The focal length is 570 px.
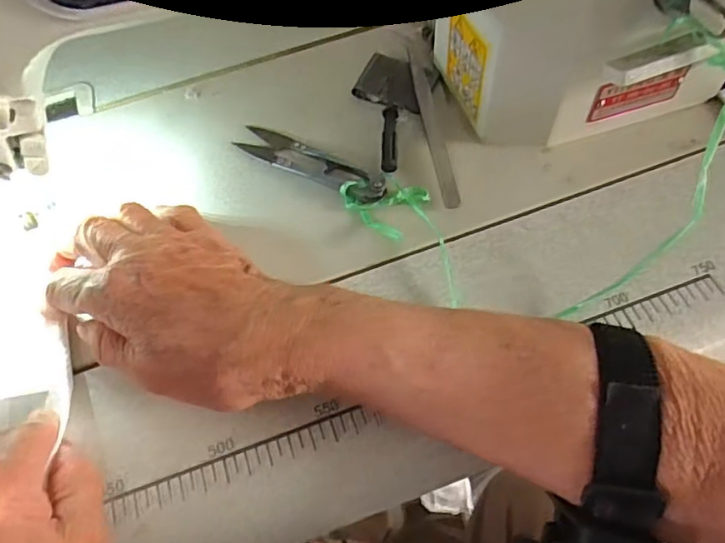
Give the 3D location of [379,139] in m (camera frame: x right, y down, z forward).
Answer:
(0.010, -0.077, 0.334)

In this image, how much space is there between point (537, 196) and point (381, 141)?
94 mm

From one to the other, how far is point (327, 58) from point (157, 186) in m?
0.14

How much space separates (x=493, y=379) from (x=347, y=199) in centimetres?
14.0

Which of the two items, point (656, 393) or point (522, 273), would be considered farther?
point (522, 273)

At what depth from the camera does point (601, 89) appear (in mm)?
304

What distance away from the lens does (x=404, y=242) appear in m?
0.31

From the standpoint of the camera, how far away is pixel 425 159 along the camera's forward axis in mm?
328

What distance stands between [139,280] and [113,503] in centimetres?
9.8

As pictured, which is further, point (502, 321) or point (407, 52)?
point (407, 52)

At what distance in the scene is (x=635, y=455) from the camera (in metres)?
0.21

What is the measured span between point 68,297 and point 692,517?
0.26 m

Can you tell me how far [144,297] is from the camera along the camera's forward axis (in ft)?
0.77

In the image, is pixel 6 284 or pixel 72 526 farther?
pixel 6 284

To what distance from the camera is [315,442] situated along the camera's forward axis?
257mm

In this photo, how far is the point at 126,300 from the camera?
23.6 centimetres

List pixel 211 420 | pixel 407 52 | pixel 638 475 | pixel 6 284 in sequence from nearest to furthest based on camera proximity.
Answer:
pixel 638 475, pixel 211 420, pixel 6 284, pixel 407 52

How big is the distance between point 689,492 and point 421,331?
0.364 ft

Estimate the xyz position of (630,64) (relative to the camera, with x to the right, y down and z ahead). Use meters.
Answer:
(0.121, -0.094, 0.259)

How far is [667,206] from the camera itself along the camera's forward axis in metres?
0.30

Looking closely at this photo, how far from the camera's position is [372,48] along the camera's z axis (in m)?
0.38

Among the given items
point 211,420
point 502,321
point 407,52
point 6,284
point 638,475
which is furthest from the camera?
point 407,52

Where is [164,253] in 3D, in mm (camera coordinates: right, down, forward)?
(-88, -8, 255)
